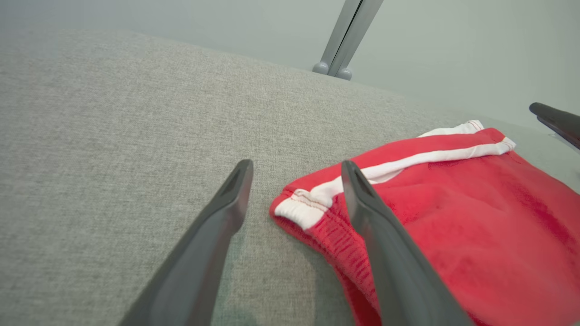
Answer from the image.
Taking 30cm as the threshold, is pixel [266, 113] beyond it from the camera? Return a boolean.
False
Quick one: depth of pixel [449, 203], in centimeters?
About 14.9cm.
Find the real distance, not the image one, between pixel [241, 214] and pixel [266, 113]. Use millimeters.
About 114mm.
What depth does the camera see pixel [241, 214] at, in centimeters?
About 8.5cm.
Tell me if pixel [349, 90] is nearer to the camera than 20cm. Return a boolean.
False
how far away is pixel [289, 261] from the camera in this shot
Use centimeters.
About 11.9cm.
